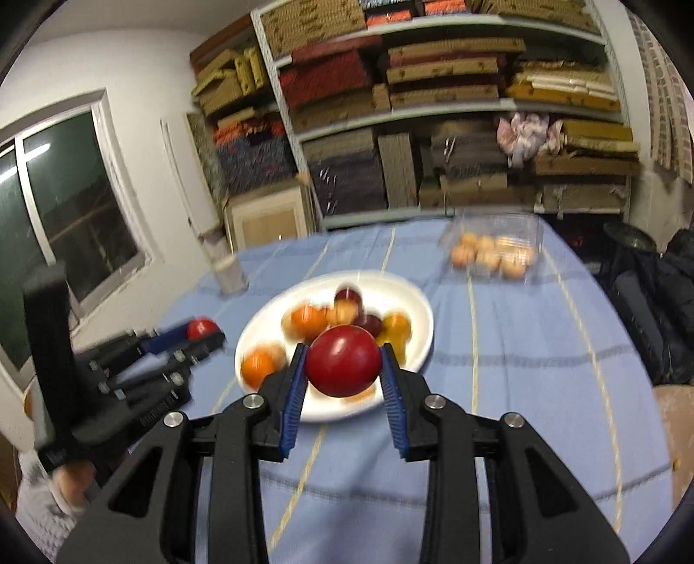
From this photo, how wide is the red round fruit at [343, 361] in cm?

3.2 cm.

Which sits closer to the camera, the orange at [256, 365] or the red round fruit at [343, 361], in this frame?

The red round fruit.

